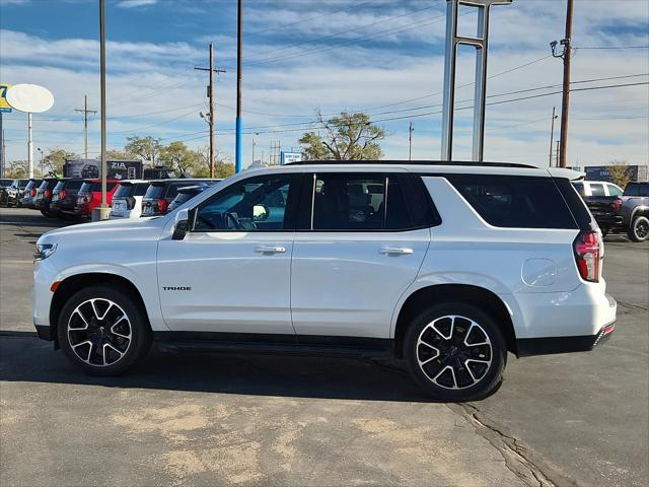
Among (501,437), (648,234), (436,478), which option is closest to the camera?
(436,478)

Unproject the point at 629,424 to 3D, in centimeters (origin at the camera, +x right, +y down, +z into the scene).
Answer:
(226, 134, 448)

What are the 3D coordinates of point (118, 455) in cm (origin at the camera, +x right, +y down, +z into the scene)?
(-128, 131, 376)

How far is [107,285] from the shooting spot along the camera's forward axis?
507cm

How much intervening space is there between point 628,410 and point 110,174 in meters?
46.6

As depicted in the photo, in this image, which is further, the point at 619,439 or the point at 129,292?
the point at 129,292

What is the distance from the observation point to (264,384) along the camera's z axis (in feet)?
16.9

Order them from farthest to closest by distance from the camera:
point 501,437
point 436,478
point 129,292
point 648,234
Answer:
point 648,234, point 129,292, point 501,437, point 436,478

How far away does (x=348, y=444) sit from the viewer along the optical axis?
3.95 meters

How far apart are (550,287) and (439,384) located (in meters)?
1.12

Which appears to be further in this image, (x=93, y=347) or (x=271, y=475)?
(x=93, y=347)

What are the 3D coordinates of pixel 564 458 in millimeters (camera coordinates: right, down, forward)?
(1538, 1376, 3879)

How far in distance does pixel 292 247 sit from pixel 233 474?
1.81 m

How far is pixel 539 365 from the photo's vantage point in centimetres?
590

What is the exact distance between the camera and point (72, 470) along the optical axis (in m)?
3.55

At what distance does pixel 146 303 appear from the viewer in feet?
16.3

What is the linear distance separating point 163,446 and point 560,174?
3520 millimetres

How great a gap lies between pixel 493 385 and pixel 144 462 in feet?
8.60

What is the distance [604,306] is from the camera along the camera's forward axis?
4.62 m

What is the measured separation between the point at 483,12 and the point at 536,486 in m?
7.90

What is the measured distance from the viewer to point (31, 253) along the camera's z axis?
13.8 meters

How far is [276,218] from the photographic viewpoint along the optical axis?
491 cm

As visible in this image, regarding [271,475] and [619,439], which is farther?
[619,439]
